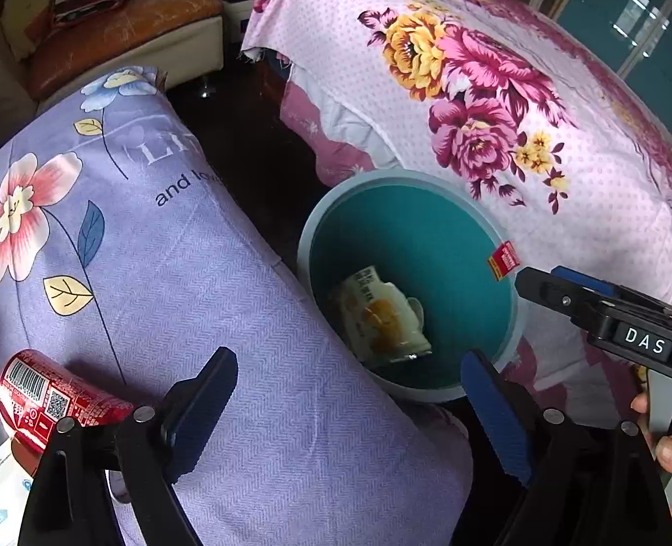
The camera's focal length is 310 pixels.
Operator: Compare the depth of point (427, 513) and point (587, 139). Which is farther?
Robot: Point (587, 139), it's more distant.
Operator: What depth would a depth sensor at the camera report for point (576, 399) in cm?
Robot: Around 39.2 cm.
Operator: How far from the camera would you say point (372, 471) is in cm?
Robot: Depth: 14.9 cm.
Operator: Depth estimate for point (502, 366), please. Give it in cm.
Robot: 24.3 cm, roughly.
Operator: What's the camera's distance to point (161, 465) in cm?
Robot: Around 5.6 cm.
